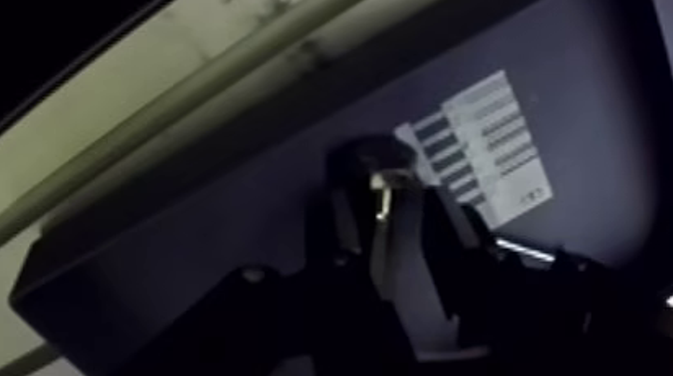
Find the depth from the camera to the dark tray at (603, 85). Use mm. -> The dark tray at (603, 85) sits about 177 millimetres away.
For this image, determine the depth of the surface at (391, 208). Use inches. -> It's 7.0 inches away.
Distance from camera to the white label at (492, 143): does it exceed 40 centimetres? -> no
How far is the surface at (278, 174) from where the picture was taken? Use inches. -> 7.0 inches from the camera.
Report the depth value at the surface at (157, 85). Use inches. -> Its depth is about 6.5 inches.
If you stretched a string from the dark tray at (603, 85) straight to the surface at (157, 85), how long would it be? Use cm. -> The distance is about 13.1 centimetres.
